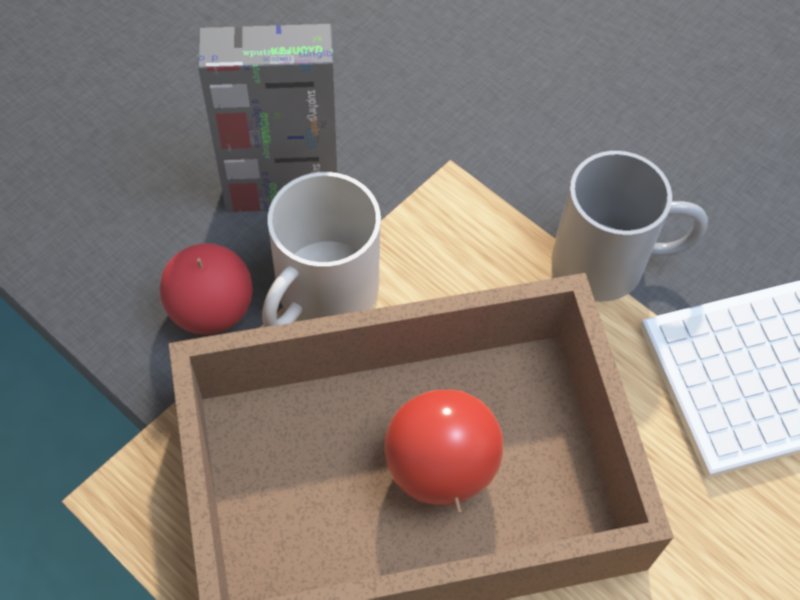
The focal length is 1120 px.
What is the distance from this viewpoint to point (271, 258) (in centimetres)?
89.7

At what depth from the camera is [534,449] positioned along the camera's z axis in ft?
2.681

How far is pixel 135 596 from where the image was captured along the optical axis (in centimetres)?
169.2

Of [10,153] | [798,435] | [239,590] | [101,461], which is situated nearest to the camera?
[239,590]

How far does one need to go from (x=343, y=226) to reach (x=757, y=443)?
350 millimetres

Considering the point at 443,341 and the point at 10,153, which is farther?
the point at 10,153

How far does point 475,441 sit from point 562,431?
11.2cm

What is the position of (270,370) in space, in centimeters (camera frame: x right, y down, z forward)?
(-9.4, 5.1, 81.1)

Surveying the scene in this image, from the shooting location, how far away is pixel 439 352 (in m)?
0.844

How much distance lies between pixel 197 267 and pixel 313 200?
0.334 ft

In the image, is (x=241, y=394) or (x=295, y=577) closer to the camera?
(x=295, y=577)

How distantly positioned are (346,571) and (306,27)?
14.92 inches

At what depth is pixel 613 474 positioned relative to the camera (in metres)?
0.779

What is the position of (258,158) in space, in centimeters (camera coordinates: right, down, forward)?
(-10.8, -10.8, 85.5)

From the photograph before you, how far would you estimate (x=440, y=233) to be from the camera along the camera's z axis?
2.988 ft

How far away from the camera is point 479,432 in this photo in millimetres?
741

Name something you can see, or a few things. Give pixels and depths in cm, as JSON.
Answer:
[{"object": "box", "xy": [268, 107], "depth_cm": 80.4}]

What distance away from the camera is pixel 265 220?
91.4 centimetres
